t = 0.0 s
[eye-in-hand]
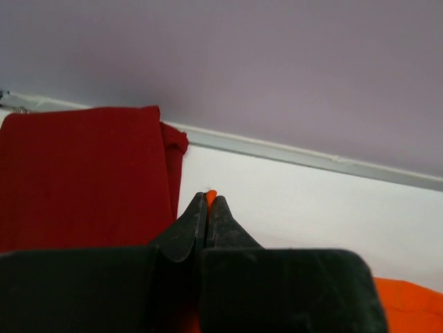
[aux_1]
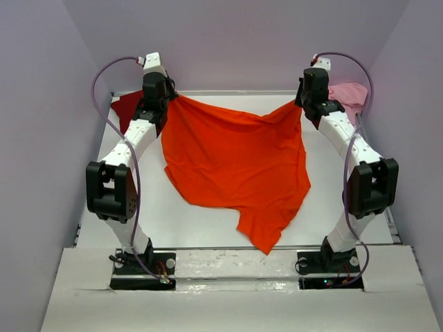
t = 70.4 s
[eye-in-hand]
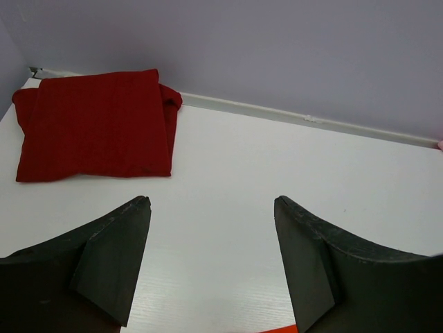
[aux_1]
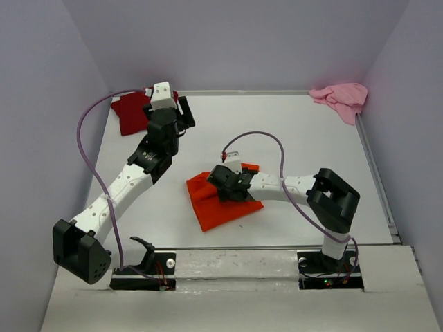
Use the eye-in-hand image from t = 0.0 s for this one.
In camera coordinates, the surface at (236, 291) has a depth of 0.031 metres.
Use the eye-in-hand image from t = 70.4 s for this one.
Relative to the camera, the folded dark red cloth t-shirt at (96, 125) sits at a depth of 0.468 metres.
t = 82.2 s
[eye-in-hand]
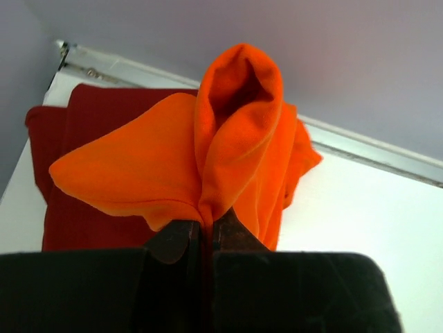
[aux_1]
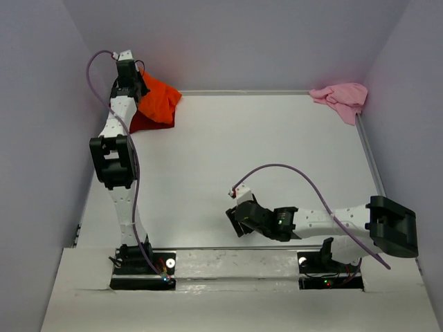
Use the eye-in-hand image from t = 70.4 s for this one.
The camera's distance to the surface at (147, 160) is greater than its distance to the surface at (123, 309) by 0.351 metres.
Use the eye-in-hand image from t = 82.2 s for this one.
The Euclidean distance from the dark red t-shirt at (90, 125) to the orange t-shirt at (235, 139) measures 0.222 metres.
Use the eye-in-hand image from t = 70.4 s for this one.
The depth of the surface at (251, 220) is 0.462 metres.
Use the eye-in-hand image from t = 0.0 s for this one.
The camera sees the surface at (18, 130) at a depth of 0.366 metres.
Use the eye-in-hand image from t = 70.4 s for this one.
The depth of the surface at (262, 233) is 0.454 metres.
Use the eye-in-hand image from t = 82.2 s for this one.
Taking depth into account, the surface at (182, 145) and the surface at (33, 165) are 0.243 metres apart.
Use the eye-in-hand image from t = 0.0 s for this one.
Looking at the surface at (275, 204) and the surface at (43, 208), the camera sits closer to the surface at (43, 208).
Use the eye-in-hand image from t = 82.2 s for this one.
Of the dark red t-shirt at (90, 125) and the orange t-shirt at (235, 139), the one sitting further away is the dark red t-shirt.
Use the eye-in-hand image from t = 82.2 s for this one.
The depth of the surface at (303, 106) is 0.333 metres.
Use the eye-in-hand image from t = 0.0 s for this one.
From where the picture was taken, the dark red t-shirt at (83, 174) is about 0.360 metres away.
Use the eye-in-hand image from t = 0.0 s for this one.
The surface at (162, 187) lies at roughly 0.378 metres from the camera.
